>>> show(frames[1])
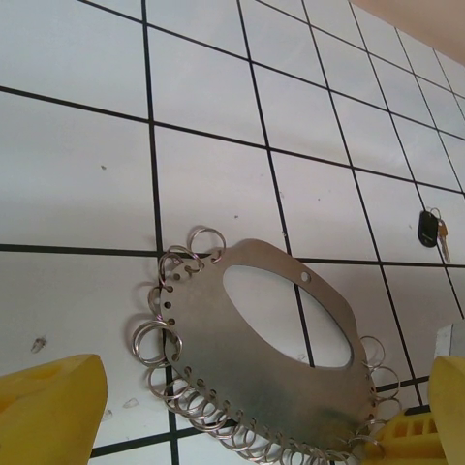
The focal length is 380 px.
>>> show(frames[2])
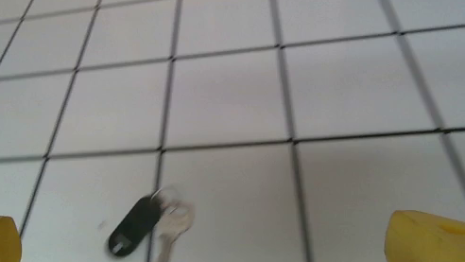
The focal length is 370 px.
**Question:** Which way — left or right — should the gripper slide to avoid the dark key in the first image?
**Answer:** Left.

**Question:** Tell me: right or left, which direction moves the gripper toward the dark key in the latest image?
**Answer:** Left.

